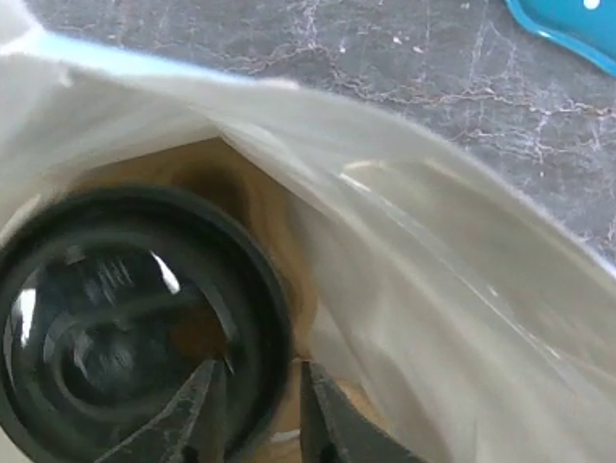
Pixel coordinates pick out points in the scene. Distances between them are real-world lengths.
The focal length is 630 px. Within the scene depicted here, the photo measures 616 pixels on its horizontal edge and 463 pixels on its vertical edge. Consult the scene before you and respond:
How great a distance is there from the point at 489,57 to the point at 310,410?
0.234m

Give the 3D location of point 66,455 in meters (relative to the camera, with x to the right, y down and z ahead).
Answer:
(-0.063, 0.059, 0.157)

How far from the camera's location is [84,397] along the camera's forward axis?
156mm

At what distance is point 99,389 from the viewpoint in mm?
155

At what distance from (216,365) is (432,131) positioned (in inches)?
7.78

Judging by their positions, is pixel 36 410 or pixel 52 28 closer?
pixel 36 410

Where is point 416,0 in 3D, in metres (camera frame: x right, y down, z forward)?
(0.050, -0.106, 0.304)

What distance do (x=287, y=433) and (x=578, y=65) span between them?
0.219 meters

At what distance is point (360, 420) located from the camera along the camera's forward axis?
0.105 metres

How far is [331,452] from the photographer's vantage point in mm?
92

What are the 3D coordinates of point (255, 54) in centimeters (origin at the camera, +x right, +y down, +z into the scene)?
(-2.5, -8.2, 30.3)

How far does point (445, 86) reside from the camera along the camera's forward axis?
1.005 ft

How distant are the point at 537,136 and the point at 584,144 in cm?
2.3

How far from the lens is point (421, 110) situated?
307mm

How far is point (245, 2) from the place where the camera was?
30.1 centimetres

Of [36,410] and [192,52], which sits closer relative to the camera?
[36,410]

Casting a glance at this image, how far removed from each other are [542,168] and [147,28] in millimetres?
198

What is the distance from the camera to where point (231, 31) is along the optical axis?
0.302 meters

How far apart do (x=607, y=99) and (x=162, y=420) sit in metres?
0.280

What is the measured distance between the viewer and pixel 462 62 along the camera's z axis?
306 mm
